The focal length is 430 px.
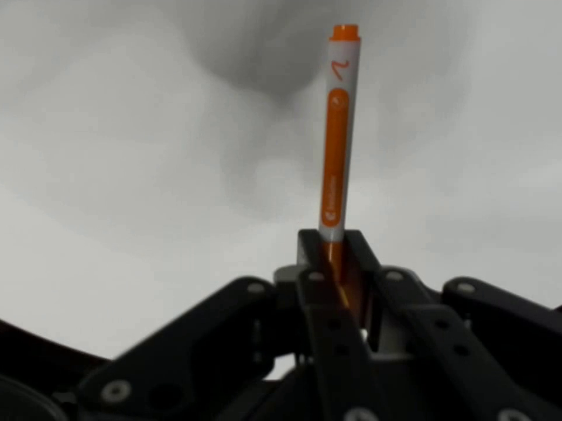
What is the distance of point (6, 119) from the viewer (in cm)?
23.8

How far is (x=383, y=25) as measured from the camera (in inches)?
8.70

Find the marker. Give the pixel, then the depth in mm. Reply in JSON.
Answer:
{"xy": [337, 146], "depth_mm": 150}

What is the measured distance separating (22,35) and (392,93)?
19.8cm

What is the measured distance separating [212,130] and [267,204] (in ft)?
0.21

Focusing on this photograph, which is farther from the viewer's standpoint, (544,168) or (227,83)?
(544,168)

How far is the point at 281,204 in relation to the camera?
0.931ft

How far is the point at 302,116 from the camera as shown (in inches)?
9.76

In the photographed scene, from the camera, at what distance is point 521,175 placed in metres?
0.28

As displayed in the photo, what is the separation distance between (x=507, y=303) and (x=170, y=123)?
0.634 ft

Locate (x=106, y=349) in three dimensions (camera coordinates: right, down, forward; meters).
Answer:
(-0.152, 0.122, 0.366)

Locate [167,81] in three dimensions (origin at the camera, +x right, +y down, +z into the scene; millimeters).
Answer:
(-62, -71, 231)

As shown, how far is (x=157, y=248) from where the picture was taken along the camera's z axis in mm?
301

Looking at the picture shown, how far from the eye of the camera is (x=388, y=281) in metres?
0.13

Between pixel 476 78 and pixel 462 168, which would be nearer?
pixel 476 78

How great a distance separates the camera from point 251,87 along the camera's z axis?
23.6 centimetres

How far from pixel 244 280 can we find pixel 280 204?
16.4 centimetres
